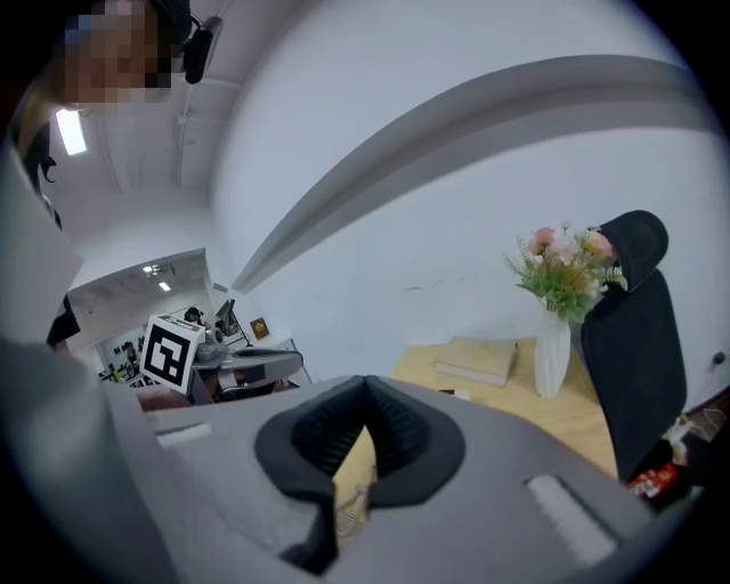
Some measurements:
* **viewer distance to the point at (221, 220):** 157.9 cm
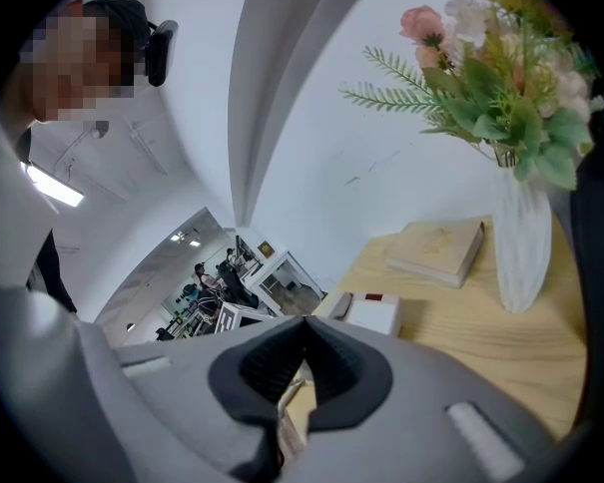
* **viewer distance to the point at (304, 152):** 56.5 cm
